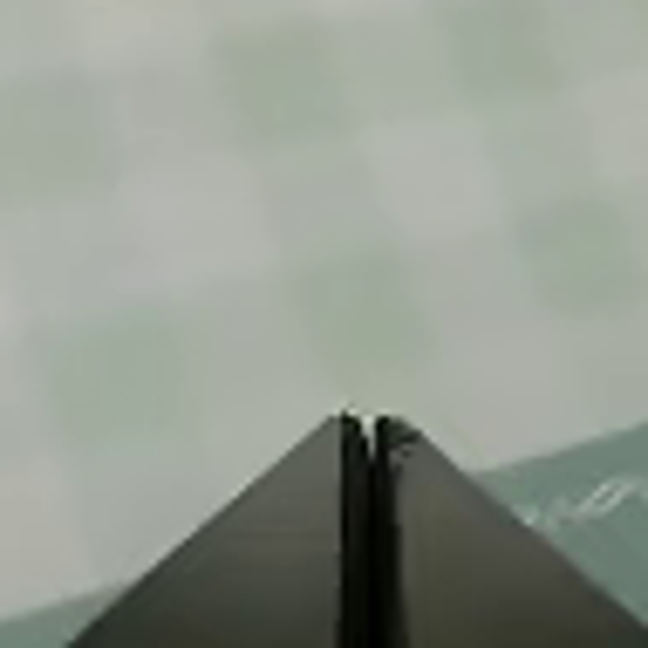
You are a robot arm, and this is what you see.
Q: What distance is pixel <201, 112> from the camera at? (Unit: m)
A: It's 0.504 metres away.
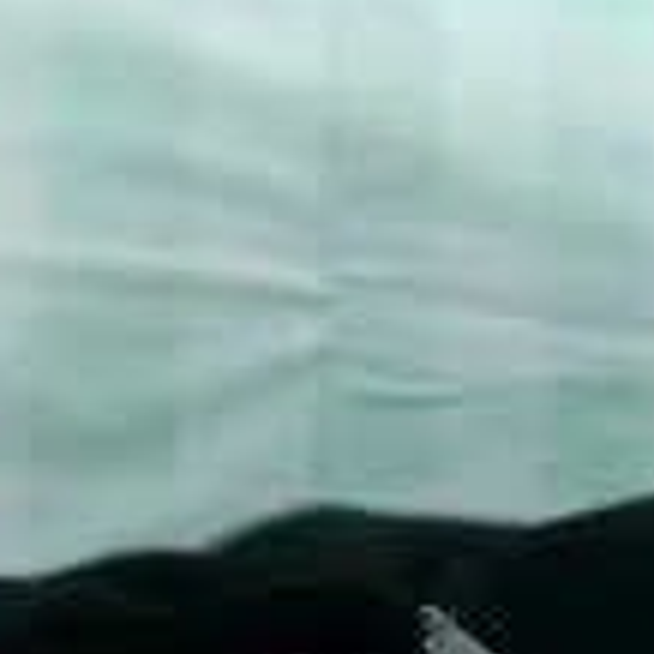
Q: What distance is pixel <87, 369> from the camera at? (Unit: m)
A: It's 0.368 metres away.
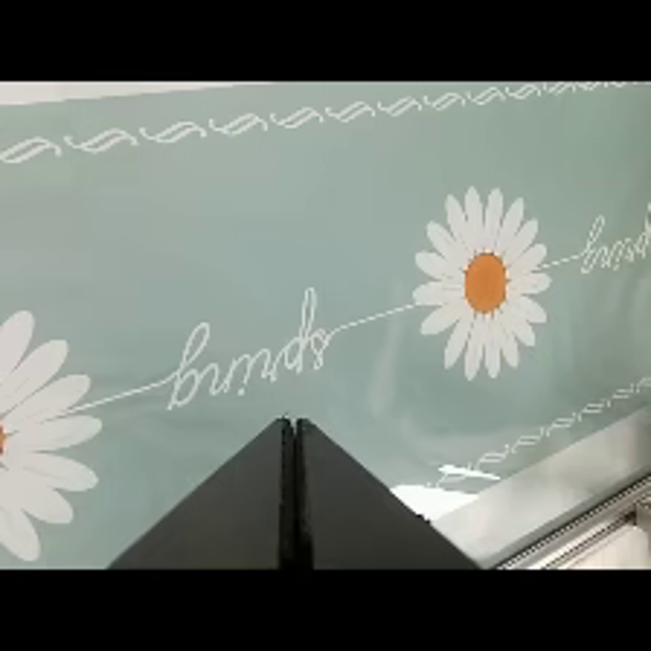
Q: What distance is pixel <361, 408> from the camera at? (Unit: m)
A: It's 0.398 metres away.
